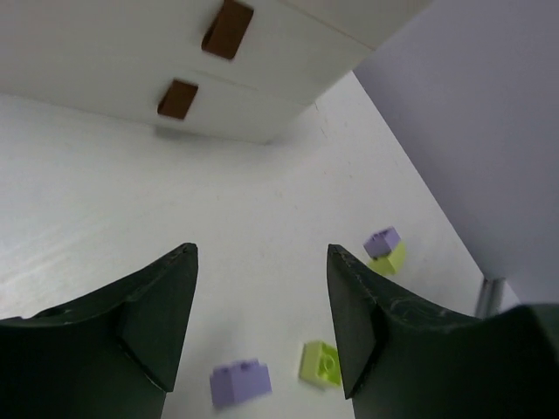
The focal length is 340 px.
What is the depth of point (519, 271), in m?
0.643
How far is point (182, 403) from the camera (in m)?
0.235
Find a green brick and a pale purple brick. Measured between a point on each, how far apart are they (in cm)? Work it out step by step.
Green brick: pixel (319, 370), depth ≈ 29.3 cm
Pale purple brick: pixel (383, 242), depth ≈ 40.8 cm
Gap across the image ≈ 13.6 cm
Depth gap = 40.8 - 29.3 = 11.5 cm
Total distance = √(gap across the image² + depth gap²) = √(13.6² + 11.5²) = 17.8 cm
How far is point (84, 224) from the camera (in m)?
0.238
